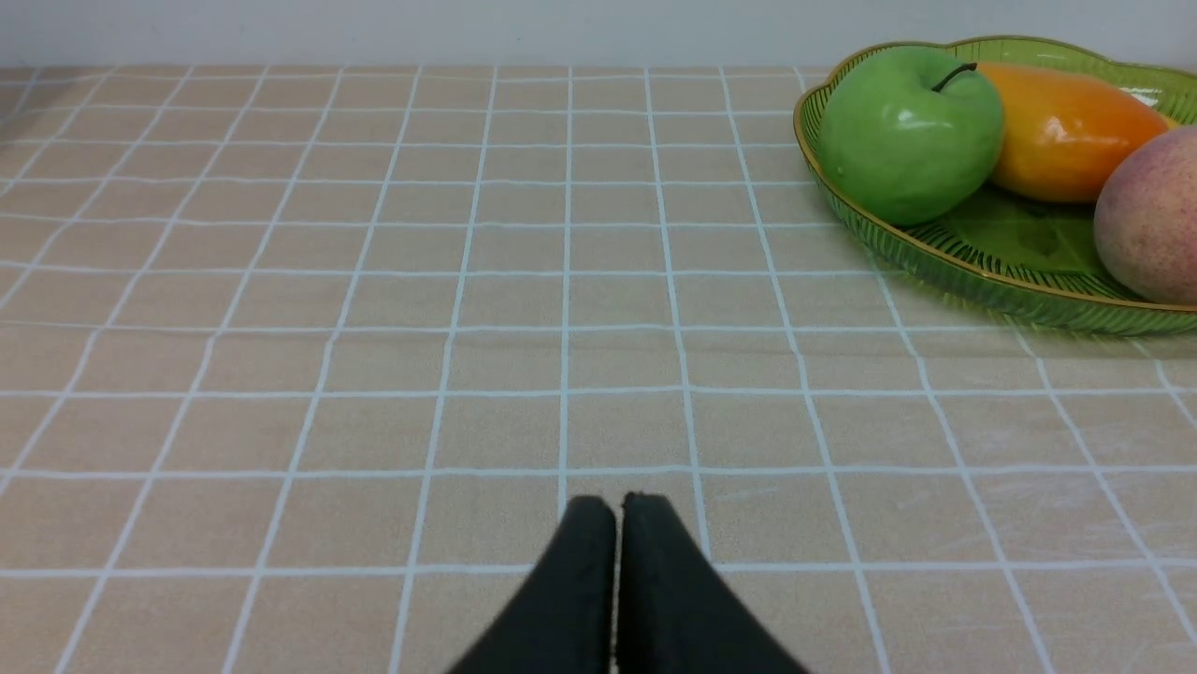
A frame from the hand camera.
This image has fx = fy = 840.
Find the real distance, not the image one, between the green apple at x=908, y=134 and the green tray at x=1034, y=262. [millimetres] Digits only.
91
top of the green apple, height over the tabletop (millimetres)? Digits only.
76
